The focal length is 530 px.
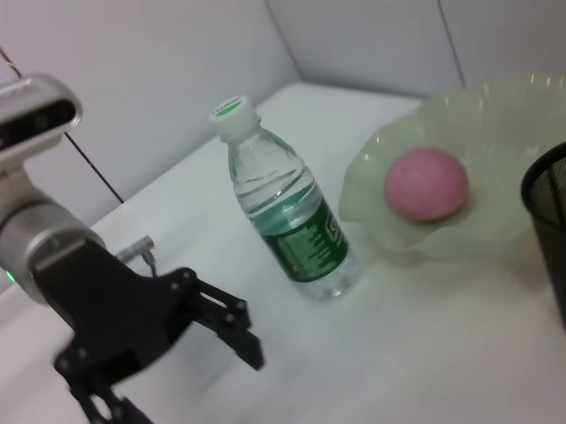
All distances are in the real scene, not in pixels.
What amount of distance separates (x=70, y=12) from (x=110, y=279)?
1.703 ft

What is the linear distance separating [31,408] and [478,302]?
16.84 inches

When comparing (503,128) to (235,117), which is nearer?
(235,117)

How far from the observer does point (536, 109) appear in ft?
1.453

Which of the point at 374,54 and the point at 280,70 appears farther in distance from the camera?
the point at 280,70

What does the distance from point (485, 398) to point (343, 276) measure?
0.143m

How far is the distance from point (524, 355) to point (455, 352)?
4.2cm

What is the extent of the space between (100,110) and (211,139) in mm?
169

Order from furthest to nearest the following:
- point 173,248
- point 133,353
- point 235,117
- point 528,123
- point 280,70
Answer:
point 280,70 > point 173,248 > point 528,123 > point 235,117 > point 133,353

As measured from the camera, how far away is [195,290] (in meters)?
0.322

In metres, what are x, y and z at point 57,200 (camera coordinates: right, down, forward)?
(-0.334, -0.019, 0.781)

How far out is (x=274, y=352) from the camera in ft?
1.391

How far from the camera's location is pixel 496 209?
42.7cm

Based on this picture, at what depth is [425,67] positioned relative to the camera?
59.0cm

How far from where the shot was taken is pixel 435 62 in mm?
570

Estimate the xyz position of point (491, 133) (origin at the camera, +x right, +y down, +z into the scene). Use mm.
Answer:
(179, -70, 477)

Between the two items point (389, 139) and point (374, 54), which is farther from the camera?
point (374, 54)

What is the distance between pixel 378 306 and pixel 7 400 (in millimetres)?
403

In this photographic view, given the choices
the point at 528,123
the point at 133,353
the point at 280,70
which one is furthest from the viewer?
the point at 280,70

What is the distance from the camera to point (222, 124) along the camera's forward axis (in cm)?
35.6

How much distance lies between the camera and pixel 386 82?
26.85 inches

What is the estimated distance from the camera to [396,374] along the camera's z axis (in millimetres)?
357

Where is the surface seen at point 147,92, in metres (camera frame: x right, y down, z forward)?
(-0.208, -0.178, 0.790)
